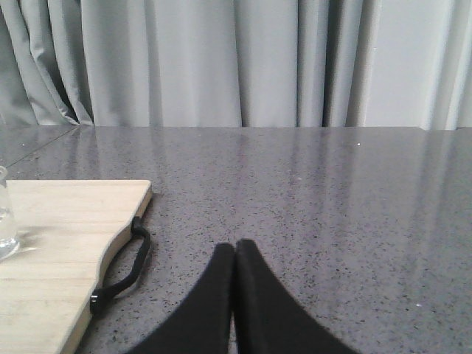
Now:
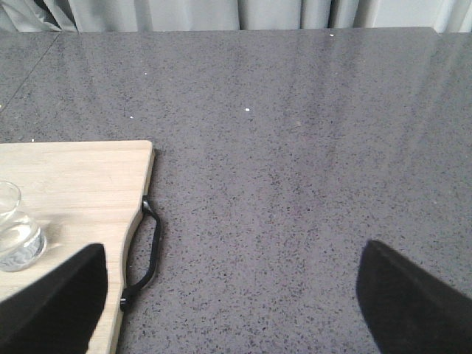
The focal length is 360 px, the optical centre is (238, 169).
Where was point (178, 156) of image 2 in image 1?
[176, 198]
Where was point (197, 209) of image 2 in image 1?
[192, 235]
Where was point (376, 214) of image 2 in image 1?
[391, 241]
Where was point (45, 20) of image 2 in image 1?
[66, 114]
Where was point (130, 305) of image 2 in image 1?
[101, 310]
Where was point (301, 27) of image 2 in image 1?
[298, 125]
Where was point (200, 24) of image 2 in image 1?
[206, 121]
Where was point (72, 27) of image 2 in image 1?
[90, 122]
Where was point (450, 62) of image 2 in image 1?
[442, 145]
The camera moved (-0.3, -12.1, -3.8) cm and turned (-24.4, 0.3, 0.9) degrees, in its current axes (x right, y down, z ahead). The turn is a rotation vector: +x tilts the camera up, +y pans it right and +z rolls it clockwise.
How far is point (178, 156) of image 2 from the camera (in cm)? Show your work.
In image 1: (176, 198)
Lens distortion: small
Corrected for the turn = (176, 198) rotated by (24.4, -0.3, -0.9) degrees = (170, 40)
Shift in y = 40 − 156 = -116 px
Pixels from centre = 40 − 169 = -129 px
Depth = (focal length × move down − pixels from centre × move ahead) ÷ shift = (360 × (-12.1) − (-129) × (-3.8)) ÷ (-116) = (-4356 − 490.2) ÷ (-116) = -4846.2 ÷ (-116) = 41.8 cm
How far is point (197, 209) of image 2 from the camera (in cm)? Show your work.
In image 1: (192, 235)
Lens distortion: small
Corrected for the turn = (192, 235) rotated by (24.4, -0.3, -0.9) degrees = (189, 80)
Shift in y = 80 − 209 = -129 px
Pixels from centre = 80 − 169 = -89 px
Depth = (focal length × move down − pixels from centre × move ahead) ÷ shift = (360 × (-12.1) − (-89) × (-3.8)) ÷ (-129) = (-4356 − 338.2) ÷ (-129) = -4694.2 ÷ (-129) = 36.4 cm
